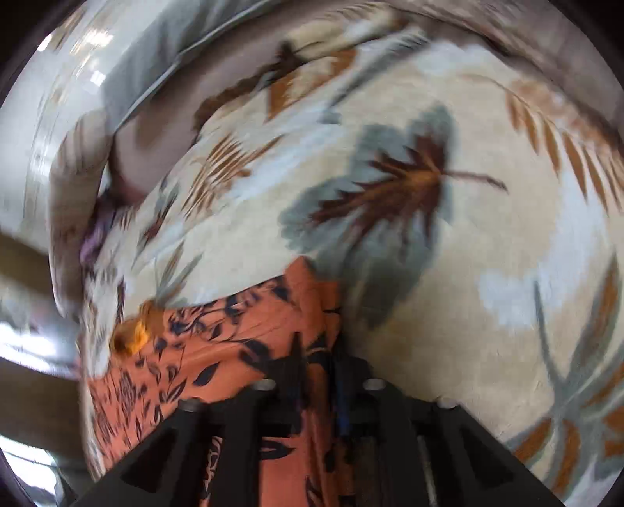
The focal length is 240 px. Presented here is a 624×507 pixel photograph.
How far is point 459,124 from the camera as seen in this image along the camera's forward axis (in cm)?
13.8

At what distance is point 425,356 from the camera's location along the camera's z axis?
11.2 centimetres

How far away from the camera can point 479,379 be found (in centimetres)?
9.3

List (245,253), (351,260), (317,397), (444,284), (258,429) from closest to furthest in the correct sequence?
1. (258,429)
2. (317,397)
3. (444,284)
4. (351,260)
5. (245,253)

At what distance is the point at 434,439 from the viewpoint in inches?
2.26

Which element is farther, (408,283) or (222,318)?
(222,318)

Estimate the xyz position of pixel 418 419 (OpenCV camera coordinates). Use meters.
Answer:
(0.034, 0.049, 0.064)

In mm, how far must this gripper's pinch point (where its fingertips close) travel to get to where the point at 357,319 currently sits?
27

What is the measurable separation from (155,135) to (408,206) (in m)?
0.515

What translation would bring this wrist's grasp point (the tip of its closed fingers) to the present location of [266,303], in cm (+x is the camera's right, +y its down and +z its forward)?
(-3.1, -1.9, 1.6)

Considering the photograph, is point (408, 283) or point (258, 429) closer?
point (258, 429)

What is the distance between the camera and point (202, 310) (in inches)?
7.30

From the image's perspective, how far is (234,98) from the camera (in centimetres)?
31.7

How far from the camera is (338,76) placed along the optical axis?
0.814 ft

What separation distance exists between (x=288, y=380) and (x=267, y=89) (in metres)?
0.392

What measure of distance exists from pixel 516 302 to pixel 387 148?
5.72 inches

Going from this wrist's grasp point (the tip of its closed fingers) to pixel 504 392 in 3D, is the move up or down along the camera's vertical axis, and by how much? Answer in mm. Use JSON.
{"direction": "down", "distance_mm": 23}

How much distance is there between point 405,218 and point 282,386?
121 mm

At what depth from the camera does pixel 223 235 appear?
235 mm

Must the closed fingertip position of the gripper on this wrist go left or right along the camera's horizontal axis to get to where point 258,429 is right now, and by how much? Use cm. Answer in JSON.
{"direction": "left", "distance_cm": 1.8}

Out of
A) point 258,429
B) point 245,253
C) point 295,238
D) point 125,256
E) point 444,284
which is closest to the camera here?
point 258,429

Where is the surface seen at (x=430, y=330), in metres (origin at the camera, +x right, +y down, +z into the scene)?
(0.061, 0.030, 0.115)

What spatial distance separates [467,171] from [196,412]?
19.5cm

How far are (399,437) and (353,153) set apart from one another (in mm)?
196

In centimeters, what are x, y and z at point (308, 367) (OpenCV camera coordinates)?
(-0.3, 4.1, 10.0)

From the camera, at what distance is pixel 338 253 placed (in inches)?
6.32
